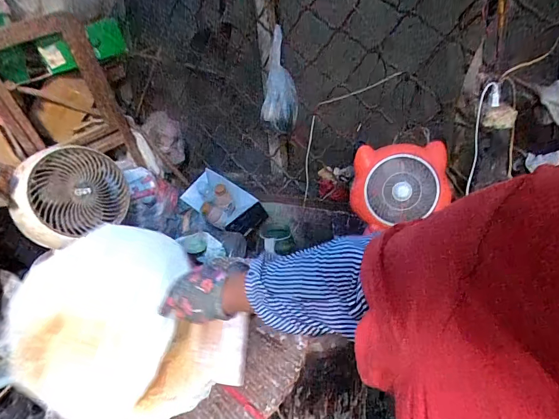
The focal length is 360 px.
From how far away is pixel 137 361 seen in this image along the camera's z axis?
595 mm

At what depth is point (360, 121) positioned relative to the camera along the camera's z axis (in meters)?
1.144

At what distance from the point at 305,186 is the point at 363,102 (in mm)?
372

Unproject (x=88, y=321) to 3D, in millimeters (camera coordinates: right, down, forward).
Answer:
(-311, 182, 589)

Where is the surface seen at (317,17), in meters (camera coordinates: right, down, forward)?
(0.115, -0.583, 1.097)

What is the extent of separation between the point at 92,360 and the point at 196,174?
1198 millimetres

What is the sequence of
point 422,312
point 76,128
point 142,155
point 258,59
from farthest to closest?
1. point 142,155
2. point 76,128
3. point 258,59
4. point 422,312

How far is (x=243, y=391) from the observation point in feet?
1.964

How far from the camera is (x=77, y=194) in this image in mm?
868

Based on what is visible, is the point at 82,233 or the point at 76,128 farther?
the point at 76,128

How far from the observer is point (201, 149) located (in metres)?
1.647

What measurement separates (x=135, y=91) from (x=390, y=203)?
146.1 centimetres

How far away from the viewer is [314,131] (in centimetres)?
121.2

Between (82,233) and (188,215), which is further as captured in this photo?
(188,215)

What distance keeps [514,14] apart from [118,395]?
99.9 centimetres

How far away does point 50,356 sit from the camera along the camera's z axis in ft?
1.897

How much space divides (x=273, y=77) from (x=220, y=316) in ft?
3.202

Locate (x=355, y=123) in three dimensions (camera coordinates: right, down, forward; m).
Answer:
(0.243, -0.273, 1.153)

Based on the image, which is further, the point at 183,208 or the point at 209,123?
the point at 209,123

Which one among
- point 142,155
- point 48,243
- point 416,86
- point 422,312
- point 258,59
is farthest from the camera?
point 142,155

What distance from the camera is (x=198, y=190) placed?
141.6cm

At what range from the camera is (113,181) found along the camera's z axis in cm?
96.9

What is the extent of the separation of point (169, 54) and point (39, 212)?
3.283ft
